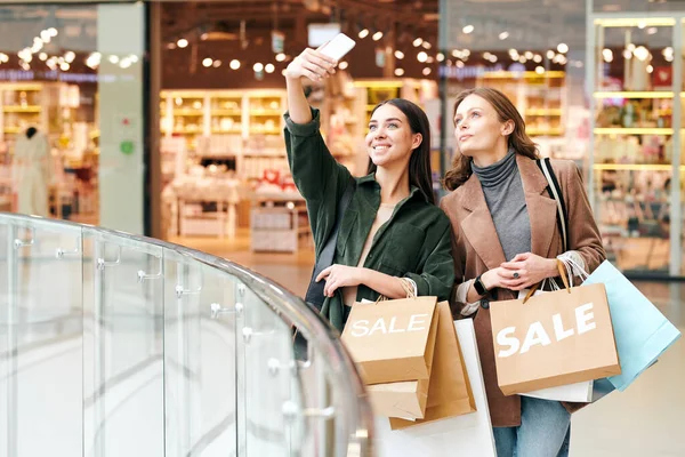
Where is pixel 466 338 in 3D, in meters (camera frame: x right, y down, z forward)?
(0.28, 0.24, 2.42)

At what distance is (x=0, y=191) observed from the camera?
41.4 ft

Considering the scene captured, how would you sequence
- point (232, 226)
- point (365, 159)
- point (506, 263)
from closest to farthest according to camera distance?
point (506, 263), point (365, 159), point (232, 226)

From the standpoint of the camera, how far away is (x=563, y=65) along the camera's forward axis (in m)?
10.3

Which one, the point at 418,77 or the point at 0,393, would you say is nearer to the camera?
the point at 0,393

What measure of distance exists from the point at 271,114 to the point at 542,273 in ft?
42.8

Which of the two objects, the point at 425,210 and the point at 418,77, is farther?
the point at 418,77

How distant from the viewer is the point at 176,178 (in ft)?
49.0

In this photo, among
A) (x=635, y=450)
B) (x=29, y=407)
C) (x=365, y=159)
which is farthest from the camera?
(x=365, y=159)

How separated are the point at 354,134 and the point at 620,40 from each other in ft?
12.5

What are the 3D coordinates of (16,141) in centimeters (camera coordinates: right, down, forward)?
(-370, -99, 1238)

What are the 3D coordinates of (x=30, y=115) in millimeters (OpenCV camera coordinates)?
(-3581, -1290, 12508)

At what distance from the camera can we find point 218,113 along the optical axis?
51.7 ft

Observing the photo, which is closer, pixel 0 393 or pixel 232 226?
pixel 0 393

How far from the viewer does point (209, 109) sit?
15820 mm

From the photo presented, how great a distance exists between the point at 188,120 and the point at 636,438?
12.0 meters

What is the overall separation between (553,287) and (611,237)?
818 centimetres

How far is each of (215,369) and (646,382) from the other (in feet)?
10.4

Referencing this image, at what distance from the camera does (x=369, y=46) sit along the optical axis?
1267cm

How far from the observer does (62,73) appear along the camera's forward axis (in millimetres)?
12422

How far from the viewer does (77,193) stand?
40.5 ft

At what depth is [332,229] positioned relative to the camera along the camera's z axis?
104 inches

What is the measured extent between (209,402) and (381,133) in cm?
170
